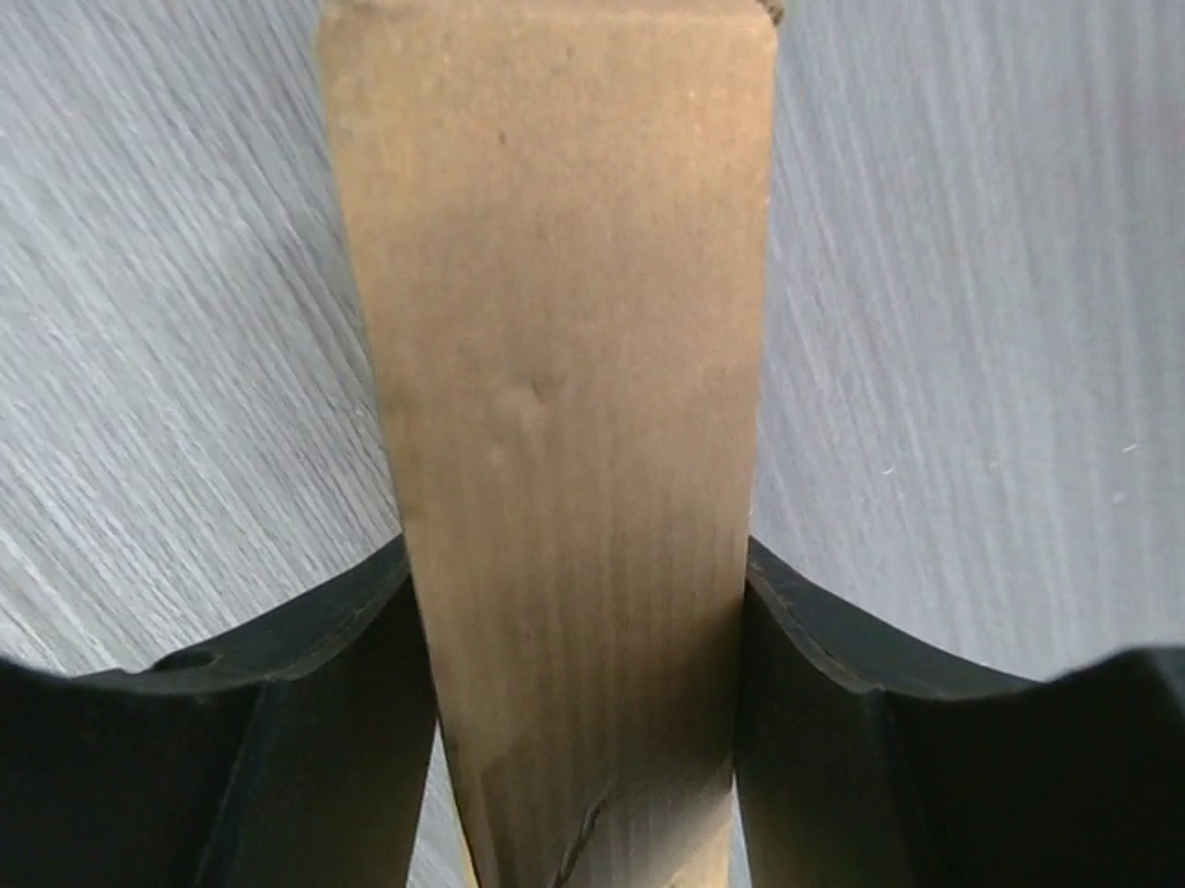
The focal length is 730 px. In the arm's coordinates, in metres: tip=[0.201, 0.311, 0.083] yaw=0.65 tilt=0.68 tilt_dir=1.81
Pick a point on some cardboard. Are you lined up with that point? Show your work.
Cardboard: pixel (552, 161)
Going straight down, the gripper lands at: (581, 530)
Error right in the image ≈ -0.021 m
Error up in the image ≈ 0.065 m
Image right, in the arm's axes = (cos(yaw), sin(yaw)) = (cos(0.65), sin(0.65)) = (0.796, 0.605)
Image up, in the arm's axes = (-sin(yaw), cos(yaw)) = (-0.605, 0.796)
Move = error right × image right + error up × image up = -0.021 × (0.796, 0.605) + 0.065 × (-0.605, 0.796) = (-0.056, 0.039) m
New position = tip + move = (0.201, 0.311) + (-0.056, 0.039) = (0.145, 0.350) m
Distance to move = √((-0.056)² + 0.039²) = 0.068 m
Lined up (within 0.02 m)? 0.068 ≥ 0.02, so no
